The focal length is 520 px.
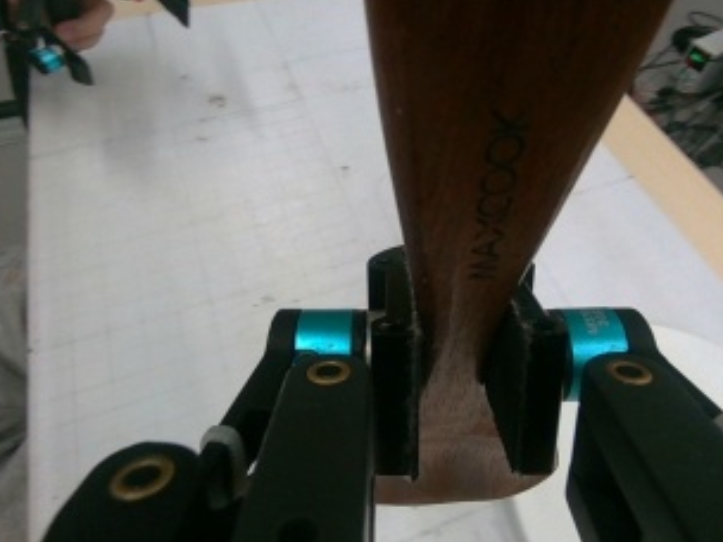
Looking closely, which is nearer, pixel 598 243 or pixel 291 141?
pixel 598 243

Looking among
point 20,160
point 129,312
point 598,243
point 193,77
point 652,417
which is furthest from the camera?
point 20,160

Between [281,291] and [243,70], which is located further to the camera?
[243,70]

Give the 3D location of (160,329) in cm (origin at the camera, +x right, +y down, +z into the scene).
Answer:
(-14.2, 4.1, 37.5)

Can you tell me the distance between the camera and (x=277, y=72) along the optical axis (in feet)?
1.767

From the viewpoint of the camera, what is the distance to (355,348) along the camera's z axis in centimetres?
8.5

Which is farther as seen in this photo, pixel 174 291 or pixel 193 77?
pixel 193 77

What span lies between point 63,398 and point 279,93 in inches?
13.04

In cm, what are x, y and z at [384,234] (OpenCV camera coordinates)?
(1.9, -3.0, 42.0)

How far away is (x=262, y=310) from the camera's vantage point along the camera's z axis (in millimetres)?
381

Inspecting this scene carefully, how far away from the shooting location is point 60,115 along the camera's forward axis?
50.3 centimetres

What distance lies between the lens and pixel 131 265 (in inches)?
15.98

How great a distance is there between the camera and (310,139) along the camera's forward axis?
1.587 feet

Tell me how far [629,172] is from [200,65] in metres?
0.438

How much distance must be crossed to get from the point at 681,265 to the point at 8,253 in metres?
0.608

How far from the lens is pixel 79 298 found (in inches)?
15.38

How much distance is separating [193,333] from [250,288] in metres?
0.052

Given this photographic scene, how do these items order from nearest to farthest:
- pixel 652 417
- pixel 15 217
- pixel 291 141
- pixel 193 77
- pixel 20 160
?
pixel 652 417 < pixel 291 141 < pixel 193 77 < pixel 15 217 < pixel 20 160

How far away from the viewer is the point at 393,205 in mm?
437

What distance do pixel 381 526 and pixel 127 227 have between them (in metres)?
0.300

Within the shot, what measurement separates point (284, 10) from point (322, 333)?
0.609 meters

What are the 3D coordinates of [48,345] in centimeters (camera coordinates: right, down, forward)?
(-21.6, 5.2, 36.9)

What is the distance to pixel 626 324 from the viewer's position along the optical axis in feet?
0.271
